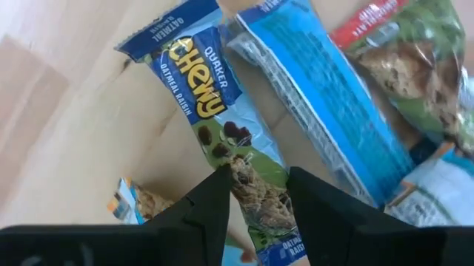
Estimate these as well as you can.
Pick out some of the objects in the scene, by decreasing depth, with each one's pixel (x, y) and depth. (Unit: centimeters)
white blue snack wrapper: [130, 204]; 11.3 cm
green red snack bar: [414, 49]; 9.6 cm
white blue snack wrapper: [315, 82]; 9.6 cm
white blue snack wrapper: [438, 192]; 8.7 cm

